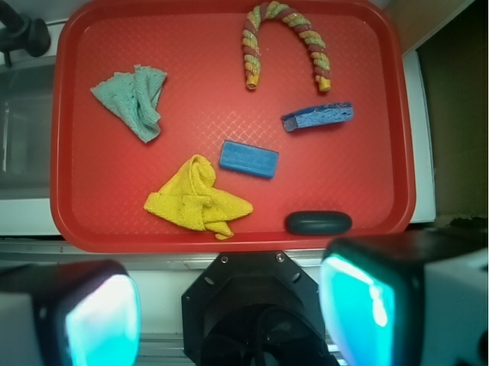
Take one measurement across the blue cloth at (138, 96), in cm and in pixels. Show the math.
Real span ≈ 7.0 cm
Edges: (119, 117), (162, 71)
Span in the image = √((162 - 119)² + (117 - 71)²) = 63 px
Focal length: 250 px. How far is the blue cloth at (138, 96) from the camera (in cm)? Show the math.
Depth = focal length × real span / span in the image = 250 × 7.0 / 63 = 27.8 cm
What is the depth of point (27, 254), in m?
0.28
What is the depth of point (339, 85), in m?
0.29
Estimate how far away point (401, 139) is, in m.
0.28
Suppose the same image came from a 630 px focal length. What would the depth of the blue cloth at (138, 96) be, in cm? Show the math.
Depth = focal length × real span / span in the image = 630 × 7.0 / 63 = 70.0 cm
